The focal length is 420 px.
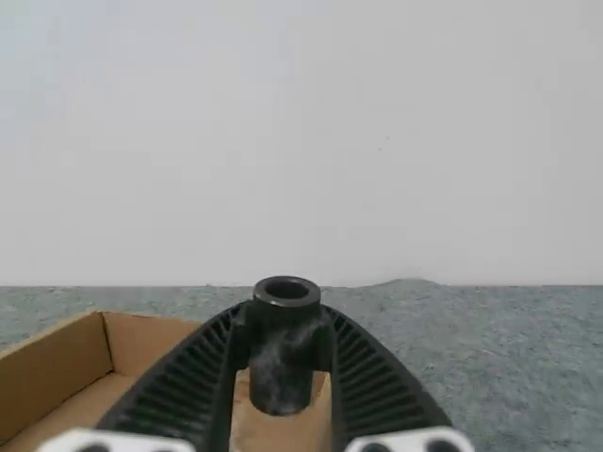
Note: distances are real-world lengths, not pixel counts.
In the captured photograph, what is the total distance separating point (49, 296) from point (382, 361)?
381 mm

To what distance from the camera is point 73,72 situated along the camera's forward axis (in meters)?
0.362

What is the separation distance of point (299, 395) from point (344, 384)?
0.027 metres

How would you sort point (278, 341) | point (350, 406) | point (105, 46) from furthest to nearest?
point (105, 46) → point (278, 341) → point (350, 406)

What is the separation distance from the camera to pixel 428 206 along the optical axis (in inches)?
15.29

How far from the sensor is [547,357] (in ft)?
0.896

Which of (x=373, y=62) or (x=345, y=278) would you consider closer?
(x=373, y=62)

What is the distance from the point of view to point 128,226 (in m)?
0.392

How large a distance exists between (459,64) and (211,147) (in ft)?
0.737

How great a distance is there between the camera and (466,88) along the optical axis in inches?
14.40

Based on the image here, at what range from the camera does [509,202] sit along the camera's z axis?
0.388 metres

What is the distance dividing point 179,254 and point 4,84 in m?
0.208

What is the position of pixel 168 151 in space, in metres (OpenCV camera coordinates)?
(-0.126, -0.067, 0.377)

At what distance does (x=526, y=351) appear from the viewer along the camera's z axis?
280 mm

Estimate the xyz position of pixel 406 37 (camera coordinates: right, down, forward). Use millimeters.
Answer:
(80, -158, 356)

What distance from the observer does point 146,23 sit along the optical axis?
1.157ft

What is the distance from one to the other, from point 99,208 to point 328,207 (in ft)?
0.683

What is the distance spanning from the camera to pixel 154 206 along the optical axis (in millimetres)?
388

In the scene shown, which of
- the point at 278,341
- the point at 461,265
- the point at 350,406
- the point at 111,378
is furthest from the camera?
the point at 461,265

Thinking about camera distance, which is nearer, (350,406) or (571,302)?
(350,406)

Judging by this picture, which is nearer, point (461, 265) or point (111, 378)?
point (111, 378)

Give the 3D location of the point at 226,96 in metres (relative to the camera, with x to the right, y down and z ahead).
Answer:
(-0.072, -0.112, 0.367)

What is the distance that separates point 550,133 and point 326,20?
218 millimetres
